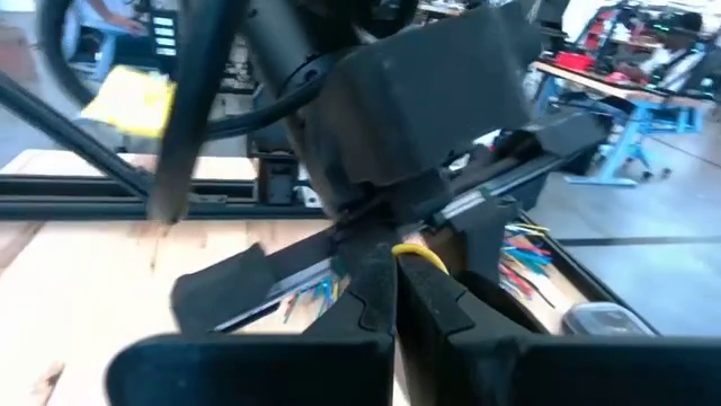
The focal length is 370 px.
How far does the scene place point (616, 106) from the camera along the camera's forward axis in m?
2.831

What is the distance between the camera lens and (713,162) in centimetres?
385.4

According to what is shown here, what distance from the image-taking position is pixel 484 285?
144mm

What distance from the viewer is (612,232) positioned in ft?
7.489

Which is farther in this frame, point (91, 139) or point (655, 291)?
point (655, 291)

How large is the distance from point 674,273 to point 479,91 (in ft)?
8.534

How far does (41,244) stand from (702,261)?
2988 mm

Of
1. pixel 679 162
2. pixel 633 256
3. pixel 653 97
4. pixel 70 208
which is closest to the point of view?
pixel 70 208

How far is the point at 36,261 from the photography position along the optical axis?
14.22 inches

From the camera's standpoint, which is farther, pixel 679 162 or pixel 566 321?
pixel 679 162

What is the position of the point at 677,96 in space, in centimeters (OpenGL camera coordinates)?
(225.9, 73.7, -255.8)

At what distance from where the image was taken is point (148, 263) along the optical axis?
383 millimetres

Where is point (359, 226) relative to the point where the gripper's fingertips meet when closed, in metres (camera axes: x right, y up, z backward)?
(-0.010, 0.009, -0.031)

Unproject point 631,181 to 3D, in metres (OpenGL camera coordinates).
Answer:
(2.280, 0.163, -3.021)

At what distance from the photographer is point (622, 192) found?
287.3 cm

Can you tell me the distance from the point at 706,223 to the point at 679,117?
0.891 meters

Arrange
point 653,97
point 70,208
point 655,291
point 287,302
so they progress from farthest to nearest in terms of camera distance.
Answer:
1. point 653,97
2. point 655,291
3. point 70,208
4. point 287,302

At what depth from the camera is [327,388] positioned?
0.035 meters

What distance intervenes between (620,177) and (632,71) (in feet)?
2.815

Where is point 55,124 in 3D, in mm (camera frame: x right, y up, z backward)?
(-308, 77, -366)

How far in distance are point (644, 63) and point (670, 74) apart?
19.3cm

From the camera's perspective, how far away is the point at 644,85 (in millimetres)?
2641

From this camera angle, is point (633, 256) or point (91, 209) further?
point (633, 256)

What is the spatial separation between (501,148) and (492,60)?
76mm

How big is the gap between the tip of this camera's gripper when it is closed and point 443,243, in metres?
0.044

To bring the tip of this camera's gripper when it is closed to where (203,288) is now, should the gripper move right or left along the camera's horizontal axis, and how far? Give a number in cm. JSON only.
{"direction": "left", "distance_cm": 6.1}

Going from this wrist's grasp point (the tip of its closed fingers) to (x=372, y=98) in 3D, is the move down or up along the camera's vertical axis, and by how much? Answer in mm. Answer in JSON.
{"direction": "up", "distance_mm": 45}
